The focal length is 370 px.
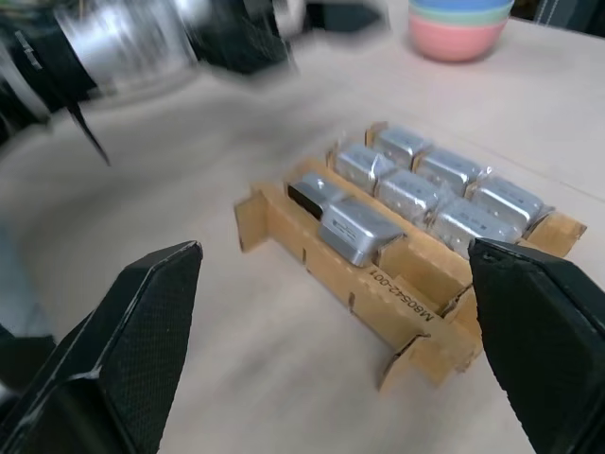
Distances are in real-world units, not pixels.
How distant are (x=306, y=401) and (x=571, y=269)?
17.2cm

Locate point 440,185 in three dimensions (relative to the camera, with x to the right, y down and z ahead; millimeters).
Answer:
(105, -29, 278)

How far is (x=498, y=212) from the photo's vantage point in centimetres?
25.0

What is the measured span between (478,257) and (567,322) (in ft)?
0.106

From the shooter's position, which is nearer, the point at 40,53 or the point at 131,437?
the point at 131,437

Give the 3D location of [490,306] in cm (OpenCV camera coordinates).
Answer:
(4.5, 1.9, 8.7)

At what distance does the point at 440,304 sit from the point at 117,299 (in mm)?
211

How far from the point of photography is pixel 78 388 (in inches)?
2.13

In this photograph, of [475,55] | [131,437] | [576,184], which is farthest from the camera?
[475,55]

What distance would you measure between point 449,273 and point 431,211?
0.042 m

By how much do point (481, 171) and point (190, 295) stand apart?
0.811ft

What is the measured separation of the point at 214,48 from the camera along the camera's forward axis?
0.772 ft

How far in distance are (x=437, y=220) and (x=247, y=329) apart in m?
0.140

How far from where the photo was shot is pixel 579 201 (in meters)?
0.312

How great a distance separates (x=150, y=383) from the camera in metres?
0.068

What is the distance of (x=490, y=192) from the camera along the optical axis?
254 mm

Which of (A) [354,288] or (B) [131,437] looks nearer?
(B) [131,437]

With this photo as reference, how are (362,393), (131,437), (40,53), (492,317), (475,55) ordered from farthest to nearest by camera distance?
(475,55)
(40,53)
(362,393)
(492,317)
(131,437)

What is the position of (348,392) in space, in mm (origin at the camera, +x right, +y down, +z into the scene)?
(28, 95, 210)

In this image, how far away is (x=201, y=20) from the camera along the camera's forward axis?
0.765 ft

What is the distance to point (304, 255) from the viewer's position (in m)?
0.264

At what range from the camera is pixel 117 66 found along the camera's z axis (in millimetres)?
277

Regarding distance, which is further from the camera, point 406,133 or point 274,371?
point 406,133
